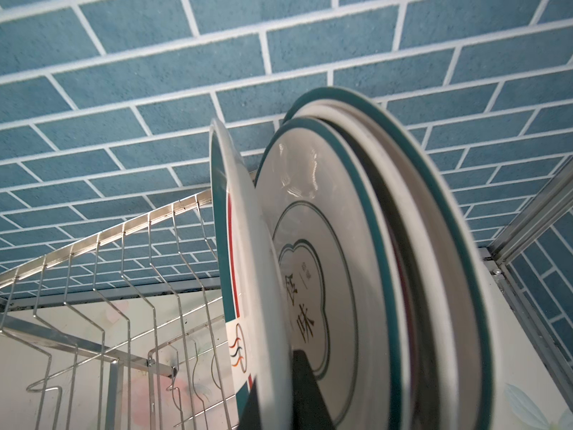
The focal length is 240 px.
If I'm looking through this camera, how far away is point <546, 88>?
The range from the camera to point <546, 88> is 291 millimetres.
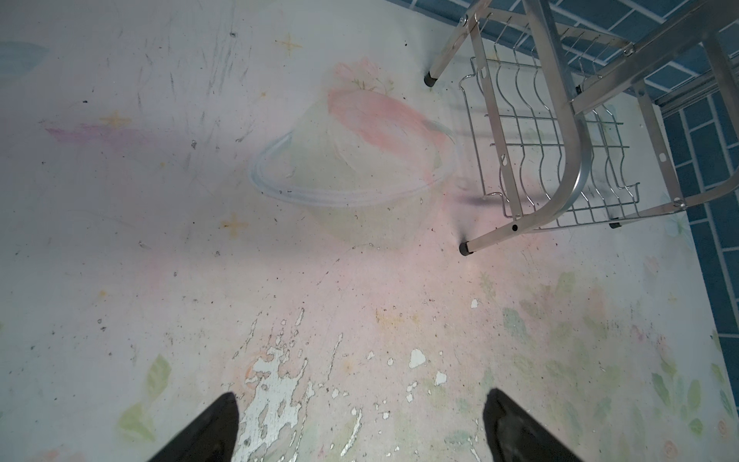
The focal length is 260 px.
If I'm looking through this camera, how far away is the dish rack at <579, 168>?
The range from the camera to the dish rack at <579, 168> is 193 millimetres.
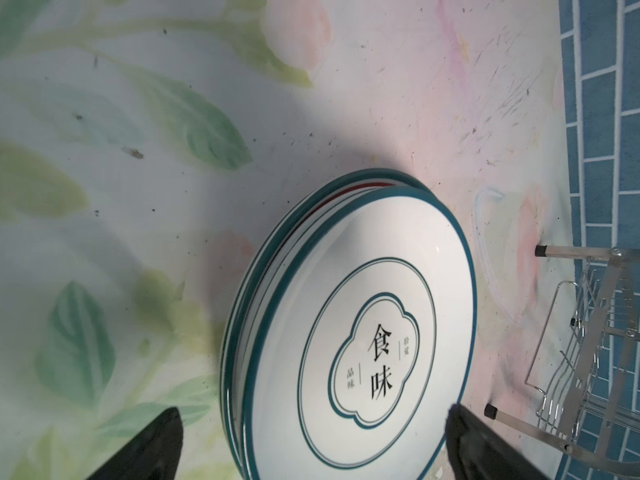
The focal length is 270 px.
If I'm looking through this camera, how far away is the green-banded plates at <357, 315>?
The range from the camera to the green-banded plates at <357, 315> is 152 millimetres.
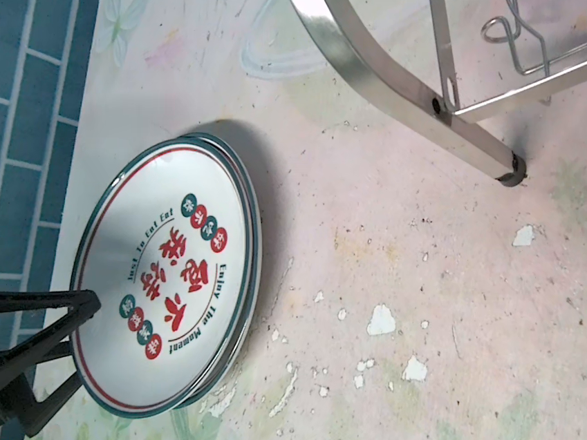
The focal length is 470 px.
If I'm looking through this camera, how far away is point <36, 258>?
The range from the camera to point <36, 258> is 681 millimetres.
